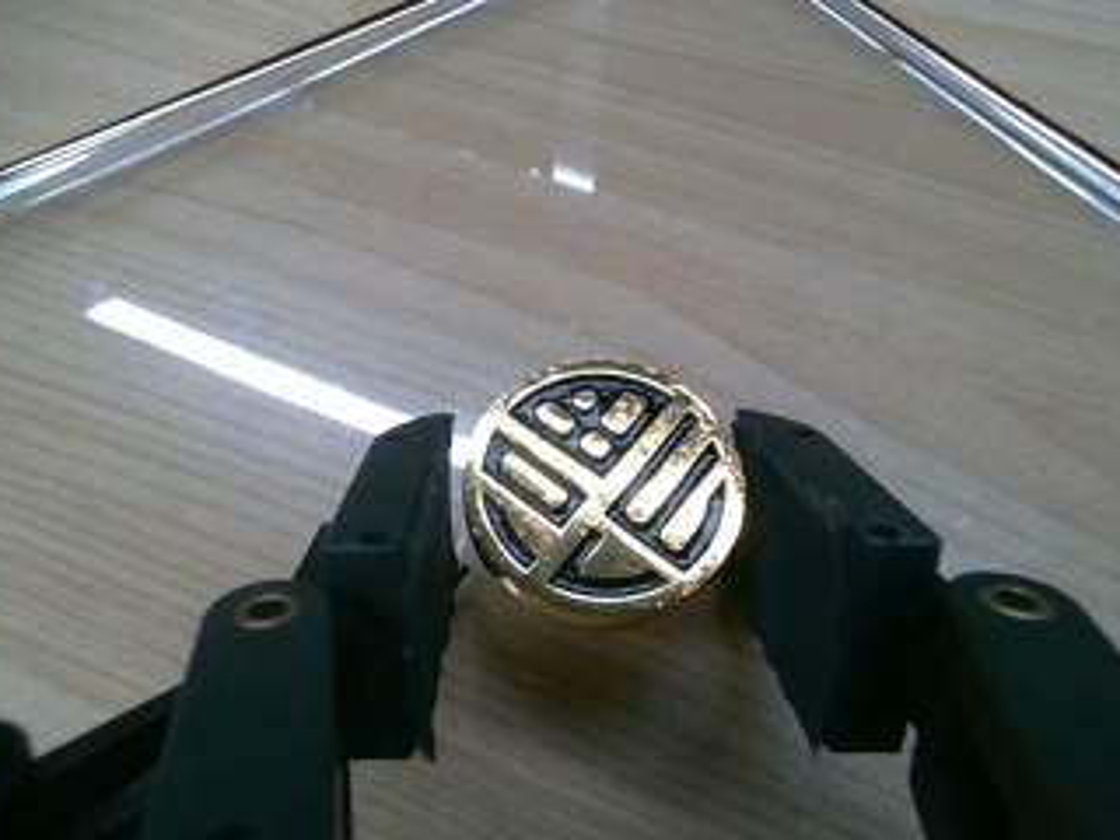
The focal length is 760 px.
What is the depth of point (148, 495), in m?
0.122
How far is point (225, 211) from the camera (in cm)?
15.2
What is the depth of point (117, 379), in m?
0.133
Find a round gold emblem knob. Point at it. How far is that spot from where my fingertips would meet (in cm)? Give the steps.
Where the fingertips would meet: at (587, 464), depth ≈ 11.2 cm
Round gold emblem knob: at (603, 491), depth ≈ 8.6 cm
Forward = object depth - fingertip depth = 8.6 - 11.2 = -2.6 cm
Right of the fingertips ≈ 0.0 cm
Down from the fingertips ≈ 0.2 cm
Total distance = sqrt(forward^2 + right^2 + down^2) = sqrt((-2.6)^2 + 0.0^2 + 0.2^2) = 2.6 cm
